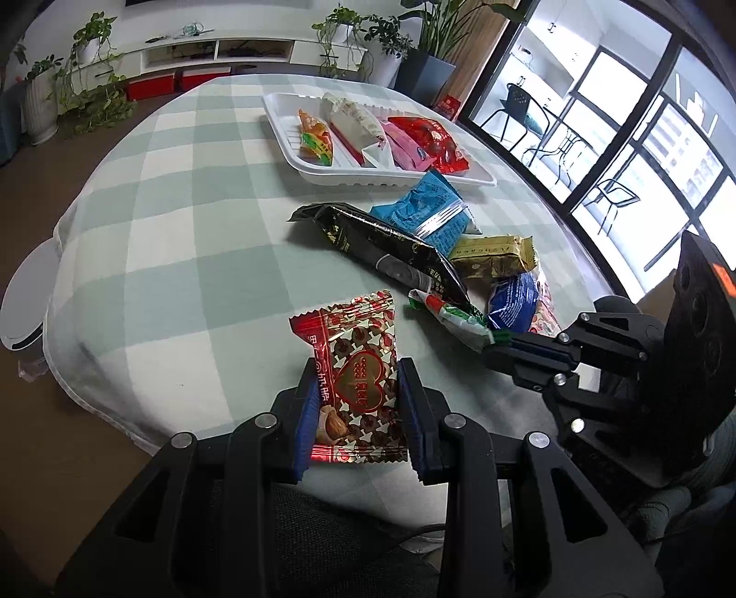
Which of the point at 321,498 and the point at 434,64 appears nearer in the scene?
the point at 321,498

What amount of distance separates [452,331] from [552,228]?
385 mm

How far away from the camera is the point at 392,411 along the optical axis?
0.350 feet

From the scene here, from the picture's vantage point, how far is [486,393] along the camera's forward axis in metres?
0.175

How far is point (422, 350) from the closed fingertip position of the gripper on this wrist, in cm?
6.5

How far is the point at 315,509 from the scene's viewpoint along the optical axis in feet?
0.347

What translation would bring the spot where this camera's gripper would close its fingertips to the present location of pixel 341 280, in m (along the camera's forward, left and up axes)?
(0.061, 0.011, 0.045)

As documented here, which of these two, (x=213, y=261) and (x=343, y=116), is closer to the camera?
(x=213, y=261)

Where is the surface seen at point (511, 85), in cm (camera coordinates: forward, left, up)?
(191.8, -151.7, 208.2)

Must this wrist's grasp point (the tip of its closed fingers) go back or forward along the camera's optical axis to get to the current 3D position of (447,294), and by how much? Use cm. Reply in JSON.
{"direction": "forward", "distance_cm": 5.3}

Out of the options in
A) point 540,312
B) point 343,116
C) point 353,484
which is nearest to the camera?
point 353,484

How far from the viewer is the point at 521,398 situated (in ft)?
0.593

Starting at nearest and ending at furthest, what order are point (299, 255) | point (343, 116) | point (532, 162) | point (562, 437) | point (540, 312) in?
point (562, 437)
point (299, 255)
point (540, 312)
point (343, 116)
point (532, 162)

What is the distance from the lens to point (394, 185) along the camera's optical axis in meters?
0.283

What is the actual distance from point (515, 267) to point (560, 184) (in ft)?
9.847

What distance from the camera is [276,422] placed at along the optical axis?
0.075m

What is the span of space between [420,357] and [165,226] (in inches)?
8.04

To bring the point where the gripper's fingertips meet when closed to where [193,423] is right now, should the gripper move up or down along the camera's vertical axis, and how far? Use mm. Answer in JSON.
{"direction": "down", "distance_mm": 30}

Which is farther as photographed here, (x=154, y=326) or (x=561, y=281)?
(x=561, y=281)

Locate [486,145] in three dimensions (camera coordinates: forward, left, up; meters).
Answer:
(2.217, -1.211, 1.424)

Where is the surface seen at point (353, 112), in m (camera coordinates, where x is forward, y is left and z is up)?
(0.292, 0.007, 0.220)

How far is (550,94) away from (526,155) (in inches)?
43.50

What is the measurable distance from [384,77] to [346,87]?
1.811 meters

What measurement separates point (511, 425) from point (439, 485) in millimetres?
73

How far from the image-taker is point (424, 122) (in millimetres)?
327

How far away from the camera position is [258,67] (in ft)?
4.669

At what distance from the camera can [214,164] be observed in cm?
22.1
